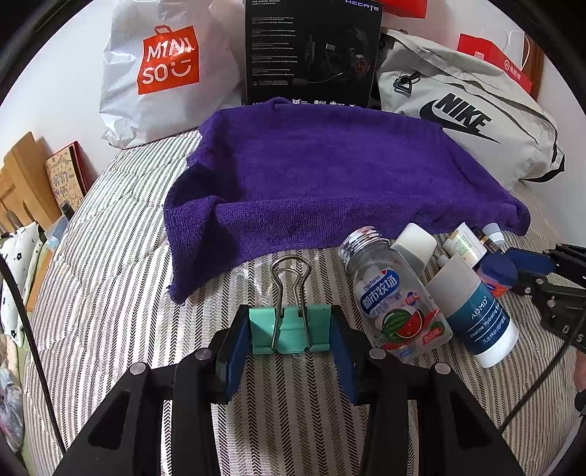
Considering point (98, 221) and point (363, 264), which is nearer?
point (363, 264)

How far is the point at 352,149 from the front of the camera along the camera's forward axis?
23.6 cm

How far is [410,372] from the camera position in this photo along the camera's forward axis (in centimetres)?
6.6

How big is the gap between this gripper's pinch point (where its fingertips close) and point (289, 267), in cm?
3.1

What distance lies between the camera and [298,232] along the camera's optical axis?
14.0cm

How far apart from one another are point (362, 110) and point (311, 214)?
0.24 metres

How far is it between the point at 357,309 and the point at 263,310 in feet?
0.19

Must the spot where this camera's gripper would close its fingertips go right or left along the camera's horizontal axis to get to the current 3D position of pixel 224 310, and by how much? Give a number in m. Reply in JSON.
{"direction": "left", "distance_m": 0.038}

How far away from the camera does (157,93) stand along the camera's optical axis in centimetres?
20.0

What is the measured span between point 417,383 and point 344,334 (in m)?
0.04

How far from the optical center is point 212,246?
0.13 metres

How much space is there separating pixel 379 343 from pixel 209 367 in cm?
8.9

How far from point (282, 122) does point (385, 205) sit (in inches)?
7.76

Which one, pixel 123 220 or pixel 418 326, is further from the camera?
pixel 123 220

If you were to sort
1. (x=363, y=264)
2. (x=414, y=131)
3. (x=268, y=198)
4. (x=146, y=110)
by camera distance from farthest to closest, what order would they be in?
1. (x=414, y=131)
2. (x=146, y=110)
3. (x=268, y=198)
4. (x=363, y=264)

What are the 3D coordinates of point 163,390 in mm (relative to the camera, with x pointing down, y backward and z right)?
(49, -61, -45)

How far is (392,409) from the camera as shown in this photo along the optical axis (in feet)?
0.15

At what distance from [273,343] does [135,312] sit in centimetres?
9.5

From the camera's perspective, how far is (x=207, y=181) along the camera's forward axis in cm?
14.9

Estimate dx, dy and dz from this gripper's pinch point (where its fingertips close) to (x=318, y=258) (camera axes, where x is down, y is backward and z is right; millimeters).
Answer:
(-32, -20, 19)

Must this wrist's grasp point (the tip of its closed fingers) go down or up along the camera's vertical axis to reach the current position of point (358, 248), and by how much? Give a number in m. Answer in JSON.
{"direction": "up", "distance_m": 0.038}

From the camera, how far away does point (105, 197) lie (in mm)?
196

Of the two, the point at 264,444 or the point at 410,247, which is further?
the point at 410,247

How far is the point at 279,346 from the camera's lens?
0.11 m

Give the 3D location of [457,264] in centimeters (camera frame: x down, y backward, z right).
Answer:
(0.6, -11.0, 10.3)

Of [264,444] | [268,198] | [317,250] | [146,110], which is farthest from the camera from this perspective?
[146,110]

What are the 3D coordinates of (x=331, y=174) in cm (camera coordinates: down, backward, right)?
(-7.5, -20.1, 3.9)
